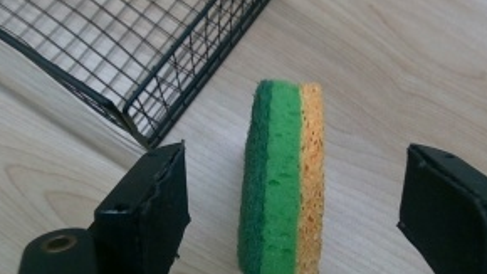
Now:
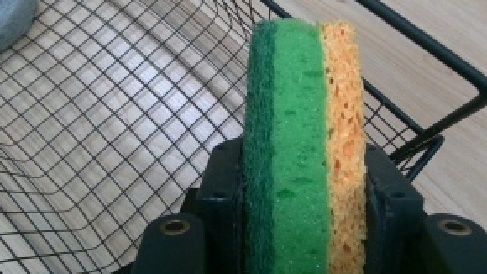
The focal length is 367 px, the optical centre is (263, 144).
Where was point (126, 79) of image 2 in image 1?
out of view
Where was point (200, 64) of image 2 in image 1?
out of view
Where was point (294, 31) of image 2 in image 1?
moved
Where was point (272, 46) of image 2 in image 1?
moved
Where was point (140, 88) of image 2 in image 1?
out of view
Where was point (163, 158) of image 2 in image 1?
out of view
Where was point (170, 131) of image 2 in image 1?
out of view
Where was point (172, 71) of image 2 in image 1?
out of view
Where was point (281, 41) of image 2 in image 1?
moved
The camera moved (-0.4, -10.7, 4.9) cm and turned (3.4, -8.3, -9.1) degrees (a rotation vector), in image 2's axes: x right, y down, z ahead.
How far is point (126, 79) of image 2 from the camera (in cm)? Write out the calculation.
In image 1: out of view, so can't triangulate
Depth ~ 22.5 cm
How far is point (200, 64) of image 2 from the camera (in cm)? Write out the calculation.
In image 1: out of view, so can't triangulate
Depth ~ 22.9 cm
